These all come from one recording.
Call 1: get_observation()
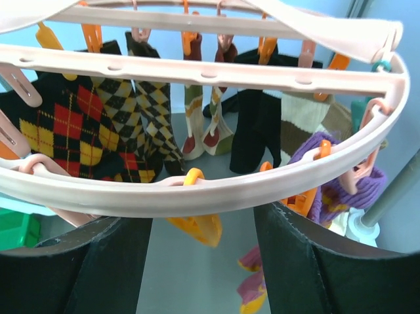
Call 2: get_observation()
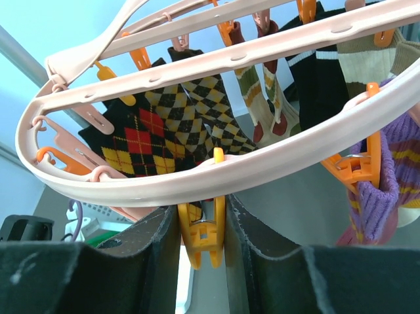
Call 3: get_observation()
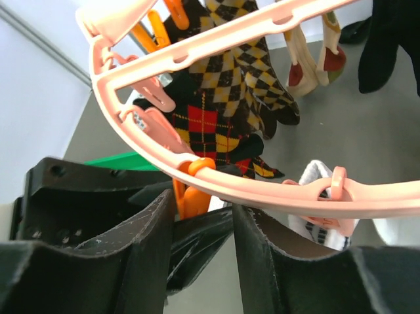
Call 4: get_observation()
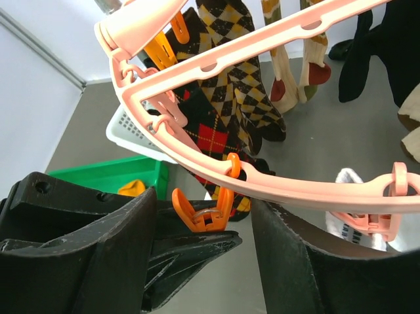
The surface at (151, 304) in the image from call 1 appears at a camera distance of 44.3 centimeters.
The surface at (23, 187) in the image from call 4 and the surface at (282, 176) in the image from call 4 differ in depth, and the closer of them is the surface at (23, 187) in the image from call 4.
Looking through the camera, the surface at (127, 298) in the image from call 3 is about 6.3 centimeters away.
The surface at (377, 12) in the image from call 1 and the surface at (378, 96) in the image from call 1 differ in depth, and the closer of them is the surface at (378, 96) in the image from call 1.
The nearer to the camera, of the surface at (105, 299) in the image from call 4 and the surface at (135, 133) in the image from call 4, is the surface at (105, 299) in the image from call 4.
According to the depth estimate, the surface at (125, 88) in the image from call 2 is 20.8 centimeters from the camera.
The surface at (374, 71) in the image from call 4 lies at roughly 53.1 centimeters from the camera.
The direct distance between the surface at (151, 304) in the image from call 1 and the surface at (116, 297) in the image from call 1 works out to 41.7 centimeters.
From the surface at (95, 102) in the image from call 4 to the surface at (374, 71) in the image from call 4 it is 80.9 centimeters.
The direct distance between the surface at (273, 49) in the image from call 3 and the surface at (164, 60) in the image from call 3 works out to 55.7 centimeters.
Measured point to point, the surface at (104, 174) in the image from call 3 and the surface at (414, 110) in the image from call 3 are 51.8 centimeters apart.
